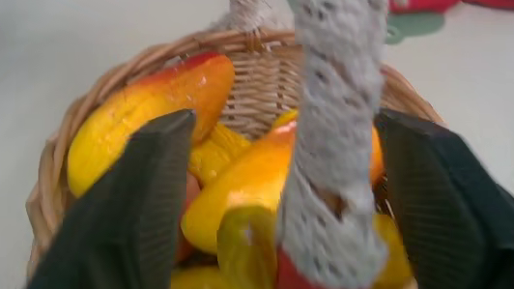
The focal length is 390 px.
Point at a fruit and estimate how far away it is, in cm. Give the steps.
Position in the image: (198, 83)
Endpoints: (67, 156), (232, 82)
Size in pixels = √((232 - 67)² + (156 - 82)²) = 181 px
Actual size ≈ 10.0 cm
Depth = focal length × actual size / size in pixels = 390 × 10.0 / 181 = 21.5 cm
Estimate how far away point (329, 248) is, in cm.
7.5
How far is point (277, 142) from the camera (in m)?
0.207
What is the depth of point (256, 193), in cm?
18.3
